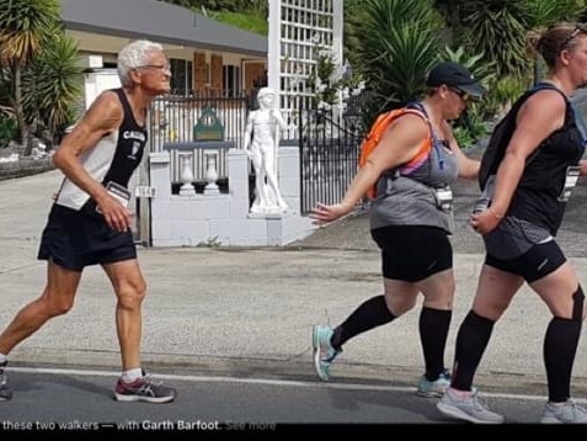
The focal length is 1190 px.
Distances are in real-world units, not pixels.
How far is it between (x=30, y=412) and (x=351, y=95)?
11.1 metres

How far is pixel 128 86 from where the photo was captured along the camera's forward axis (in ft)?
21.1

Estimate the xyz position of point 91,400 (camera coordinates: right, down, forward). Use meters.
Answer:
(-1.13, 1.01, 6.65)

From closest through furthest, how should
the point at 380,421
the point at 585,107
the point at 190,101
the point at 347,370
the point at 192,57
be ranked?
the point at 380,421 → the point at 347,370 → the point at 190,101 → the point at 585,107 → the point at 192,57

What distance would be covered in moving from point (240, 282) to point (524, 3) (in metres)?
12.1

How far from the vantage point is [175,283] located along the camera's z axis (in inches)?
435

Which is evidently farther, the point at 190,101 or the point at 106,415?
the point at 190,101

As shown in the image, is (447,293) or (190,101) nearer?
(447,293)

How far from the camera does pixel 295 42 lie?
1573 centimetres

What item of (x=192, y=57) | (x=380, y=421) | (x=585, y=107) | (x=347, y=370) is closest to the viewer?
(x=380, y=421)

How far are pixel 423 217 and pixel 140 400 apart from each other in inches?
72.4

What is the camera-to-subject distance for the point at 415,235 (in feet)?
20.3

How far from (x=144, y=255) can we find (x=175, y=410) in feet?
22.9

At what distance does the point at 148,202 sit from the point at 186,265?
183 centimetres

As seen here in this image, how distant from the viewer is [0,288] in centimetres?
1086

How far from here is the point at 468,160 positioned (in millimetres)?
6652

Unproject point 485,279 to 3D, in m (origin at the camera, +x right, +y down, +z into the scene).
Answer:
(0.96, 0.29, 5.94)

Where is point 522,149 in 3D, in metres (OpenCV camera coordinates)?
(1.07, -0.33, 5.53)

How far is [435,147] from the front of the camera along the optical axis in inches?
247

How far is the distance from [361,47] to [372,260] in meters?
6.16

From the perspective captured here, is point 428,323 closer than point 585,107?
Yes

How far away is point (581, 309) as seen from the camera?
18.7ft

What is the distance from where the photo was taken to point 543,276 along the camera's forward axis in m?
5.65
